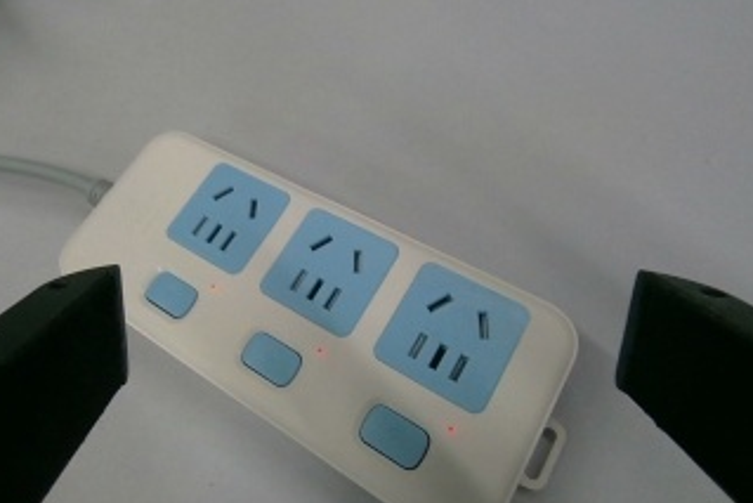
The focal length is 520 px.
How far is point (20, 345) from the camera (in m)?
0.065
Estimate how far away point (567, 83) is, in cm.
20.6
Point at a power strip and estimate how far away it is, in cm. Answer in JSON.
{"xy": [326, 315], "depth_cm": 15.5}
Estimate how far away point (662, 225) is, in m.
0.175
